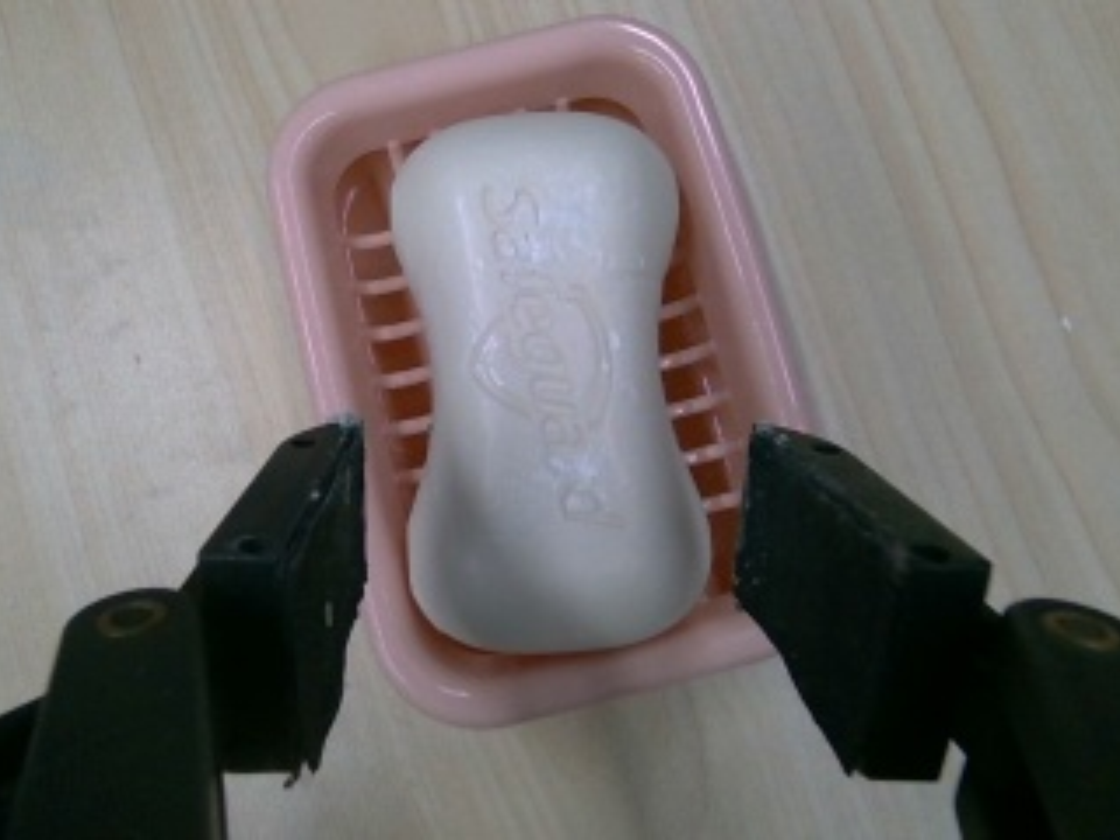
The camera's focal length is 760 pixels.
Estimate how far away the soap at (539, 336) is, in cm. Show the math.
Actual size ~ 9.1 cm
Opposite edges: (521, 113), (566, 653)
Size in pixels = sqrt((566 - 521)**2 + (653 - 113)**2) = 542 px
Distance from the camera = focal length * actual size / size in pixels = 760 * 9.1 / 542 = 12.8 cm
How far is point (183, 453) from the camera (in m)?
0.169
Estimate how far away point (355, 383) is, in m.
0.138
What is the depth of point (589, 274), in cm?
12.0
